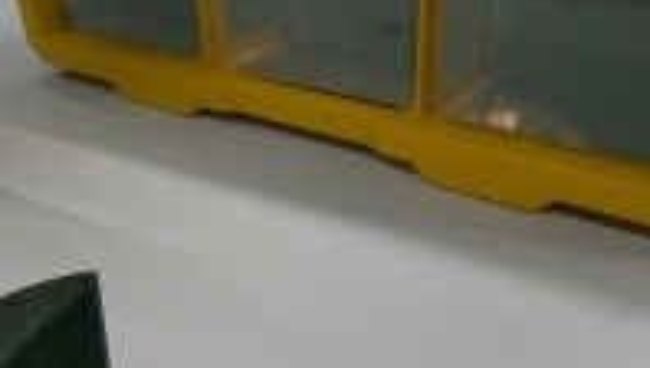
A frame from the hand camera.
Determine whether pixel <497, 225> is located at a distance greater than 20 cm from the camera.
Yes.
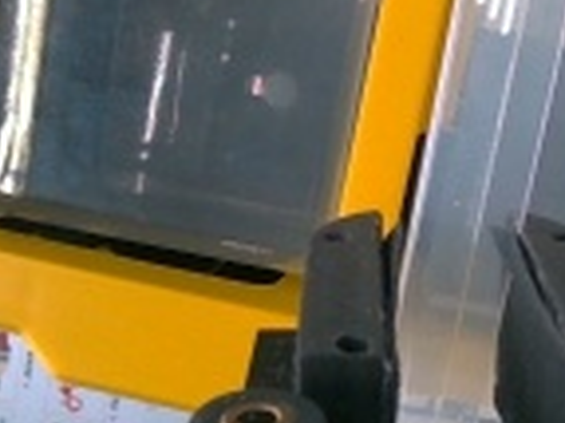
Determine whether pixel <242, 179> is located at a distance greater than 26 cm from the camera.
No.
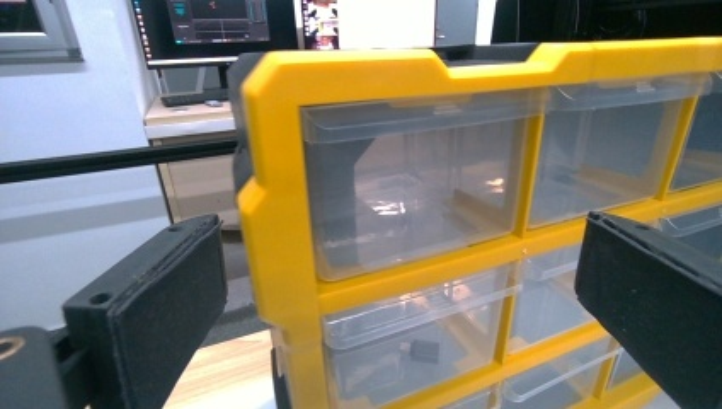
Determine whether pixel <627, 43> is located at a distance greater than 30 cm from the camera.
No.
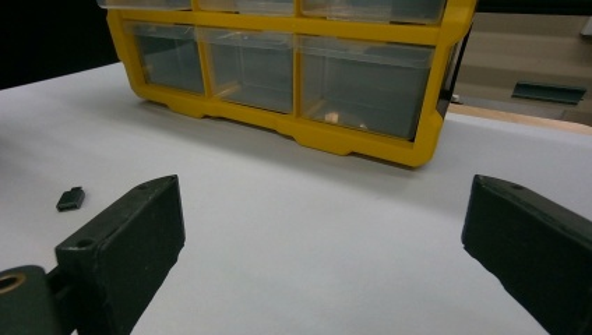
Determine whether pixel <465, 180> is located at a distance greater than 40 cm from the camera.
No.
